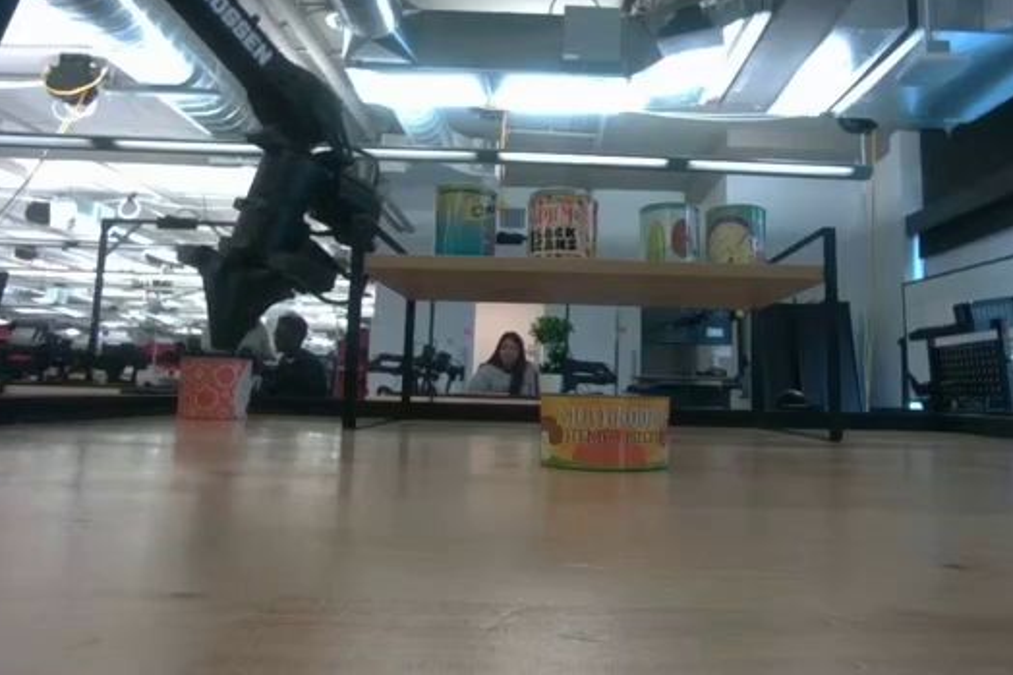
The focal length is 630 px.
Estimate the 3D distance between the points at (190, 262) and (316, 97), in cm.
20.6
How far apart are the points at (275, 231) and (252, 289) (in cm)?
6.0
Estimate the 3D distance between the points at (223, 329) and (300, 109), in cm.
22.8
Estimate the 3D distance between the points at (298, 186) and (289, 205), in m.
0.023
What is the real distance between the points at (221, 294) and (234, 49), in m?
0.229
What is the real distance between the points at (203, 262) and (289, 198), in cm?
12.9
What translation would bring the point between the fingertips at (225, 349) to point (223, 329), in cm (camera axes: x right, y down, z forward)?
-0.4, -1.8, 0.3
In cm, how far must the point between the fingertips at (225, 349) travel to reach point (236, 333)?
2.1
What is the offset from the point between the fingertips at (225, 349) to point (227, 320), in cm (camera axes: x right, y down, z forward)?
0.8, -2.8, -1.2
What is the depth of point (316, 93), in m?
0.638
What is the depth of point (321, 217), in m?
0.672
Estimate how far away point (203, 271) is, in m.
0.608
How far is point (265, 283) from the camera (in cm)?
58.8
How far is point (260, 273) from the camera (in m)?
0.588
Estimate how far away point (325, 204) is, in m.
0.666
